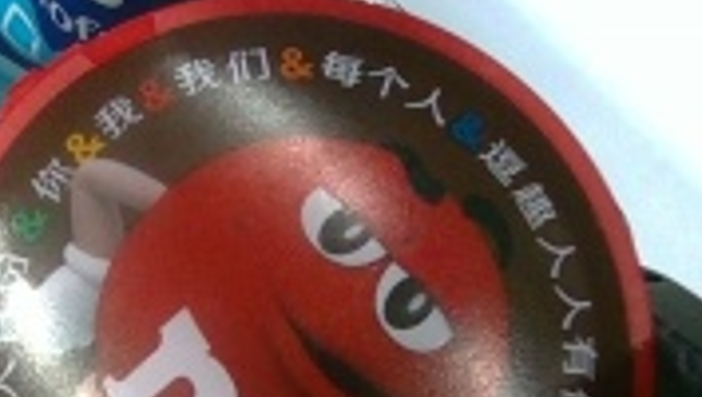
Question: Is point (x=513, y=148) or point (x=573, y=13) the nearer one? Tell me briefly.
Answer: Point (x=513, y=148) sits closer.

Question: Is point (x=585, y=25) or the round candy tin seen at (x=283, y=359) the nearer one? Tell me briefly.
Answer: The round candy tin seen at (x=283, y=359) sits closer.

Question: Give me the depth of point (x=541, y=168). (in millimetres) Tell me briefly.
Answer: 86mm, roughly.

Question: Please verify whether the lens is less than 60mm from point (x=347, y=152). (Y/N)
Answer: N.

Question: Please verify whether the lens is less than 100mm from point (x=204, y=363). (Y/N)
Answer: Y.

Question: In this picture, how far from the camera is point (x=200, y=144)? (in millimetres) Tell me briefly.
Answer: Point (x=200, y=144) sits about 81mm away.

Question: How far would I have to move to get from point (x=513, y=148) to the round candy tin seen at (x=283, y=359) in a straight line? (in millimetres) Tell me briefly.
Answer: Approximately 29mm.

